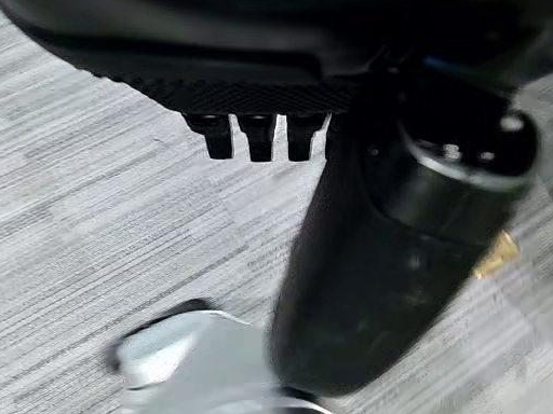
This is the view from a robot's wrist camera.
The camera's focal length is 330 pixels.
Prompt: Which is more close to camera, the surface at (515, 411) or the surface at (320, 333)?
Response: surface at (320, 333)

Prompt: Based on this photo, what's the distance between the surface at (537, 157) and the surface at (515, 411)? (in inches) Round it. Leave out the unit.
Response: 30

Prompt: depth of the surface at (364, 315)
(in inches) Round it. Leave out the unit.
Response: 3

